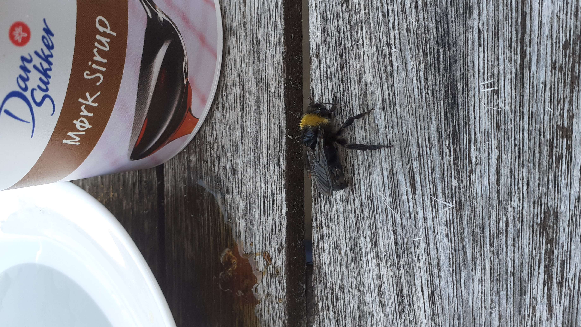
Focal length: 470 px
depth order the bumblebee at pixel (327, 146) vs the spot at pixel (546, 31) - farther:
the bumblebee at pixel (327, 146)
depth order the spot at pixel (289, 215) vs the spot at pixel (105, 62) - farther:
the spot at pixel (289, 215)
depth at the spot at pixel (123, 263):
4 inches
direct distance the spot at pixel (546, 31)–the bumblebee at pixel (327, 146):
2 inches
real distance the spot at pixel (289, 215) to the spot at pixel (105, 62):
2 inches
